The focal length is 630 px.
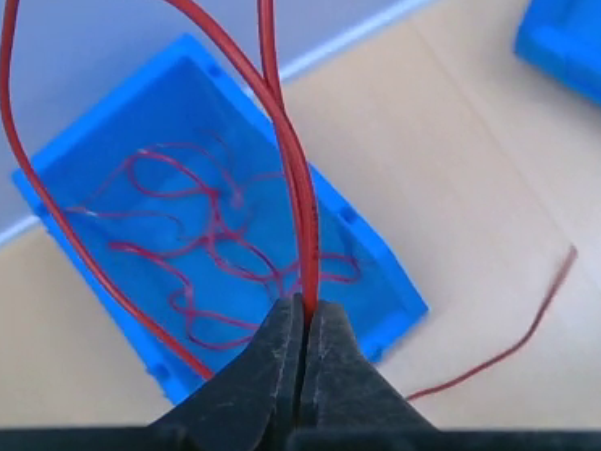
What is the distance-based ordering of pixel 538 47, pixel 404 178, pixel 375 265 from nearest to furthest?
pixel 375 265 → pixel 538 47 → pixel 404 178

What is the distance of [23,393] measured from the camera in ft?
1.624

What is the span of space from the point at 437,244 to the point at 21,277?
1.102ft

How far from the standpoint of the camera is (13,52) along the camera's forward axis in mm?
393

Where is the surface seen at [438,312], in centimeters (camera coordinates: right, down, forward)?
(10.1, 6.4, 45.5)

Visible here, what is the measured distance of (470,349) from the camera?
44.3 centimetres

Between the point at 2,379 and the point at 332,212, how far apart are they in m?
0.308

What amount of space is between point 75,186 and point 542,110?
352 millimetres

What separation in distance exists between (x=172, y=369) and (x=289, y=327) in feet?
0.865

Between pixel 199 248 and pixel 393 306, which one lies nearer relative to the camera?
pixel 393 306

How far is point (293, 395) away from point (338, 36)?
0.481m

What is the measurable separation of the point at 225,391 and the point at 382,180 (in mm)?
414

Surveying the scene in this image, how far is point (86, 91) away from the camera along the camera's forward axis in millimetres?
452

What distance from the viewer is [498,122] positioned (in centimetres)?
48.9

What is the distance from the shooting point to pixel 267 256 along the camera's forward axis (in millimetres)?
486

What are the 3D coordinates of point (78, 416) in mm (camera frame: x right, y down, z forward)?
(-167, 144, 481)

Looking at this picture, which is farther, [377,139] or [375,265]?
[377,139]

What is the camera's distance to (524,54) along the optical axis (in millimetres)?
466

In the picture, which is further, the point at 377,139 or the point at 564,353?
the point at 377,139

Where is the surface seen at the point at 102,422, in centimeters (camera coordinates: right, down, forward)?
(-14.8, 14.8, 47.7)

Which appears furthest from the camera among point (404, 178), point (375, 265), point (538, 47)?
point (404, 178)

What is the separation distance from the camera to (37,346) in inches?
19.90

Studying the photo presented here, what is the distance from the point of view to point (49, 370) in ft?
1.632
